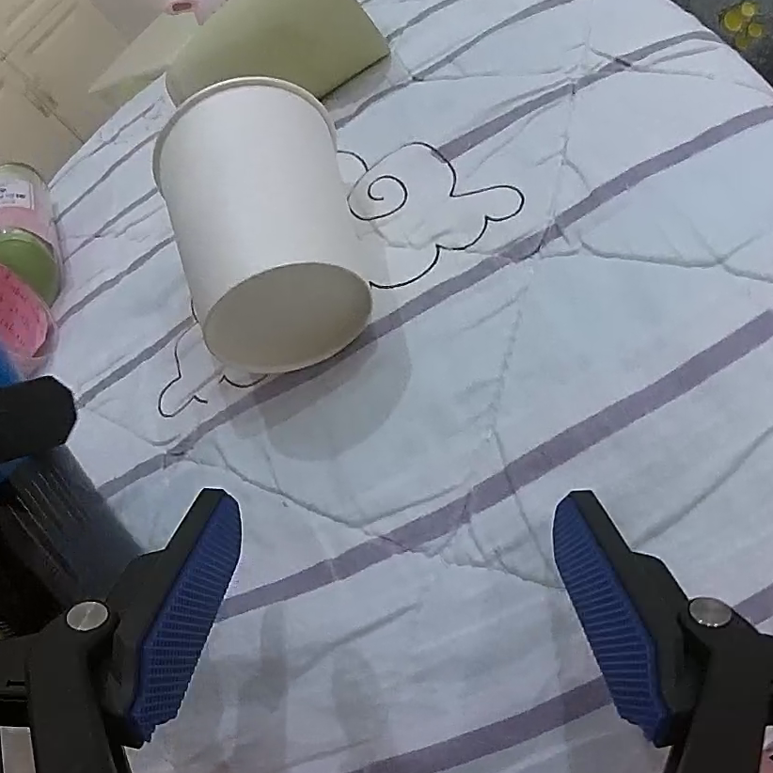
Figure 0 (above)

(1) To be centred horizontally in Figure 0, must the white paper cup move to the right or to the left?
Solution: right
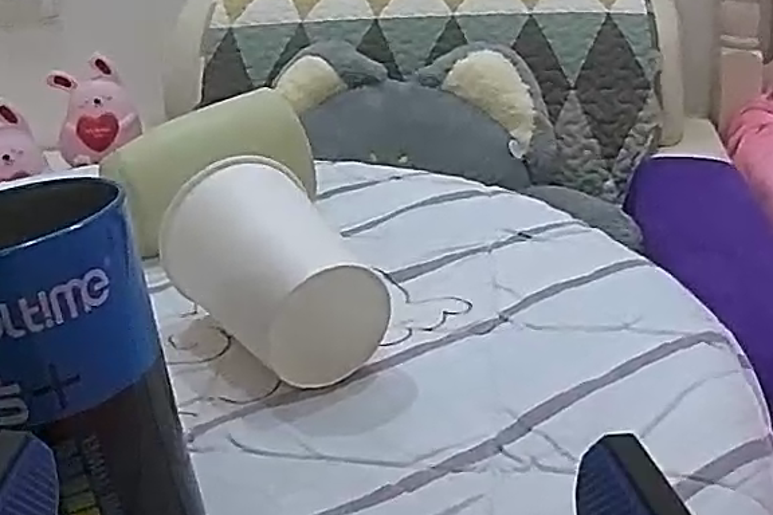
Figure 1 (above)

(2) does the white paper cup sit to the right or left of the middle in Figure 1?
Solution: left
